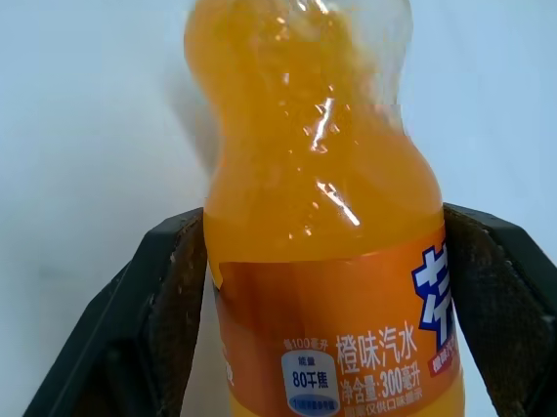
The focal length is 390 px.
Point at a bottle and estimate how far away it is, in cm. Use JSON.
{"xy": [324, 211], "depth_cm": 7.5}
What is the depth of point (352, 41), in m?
0.087
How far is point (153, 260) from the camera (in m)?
0.070
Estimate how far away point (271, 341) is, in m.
0.074
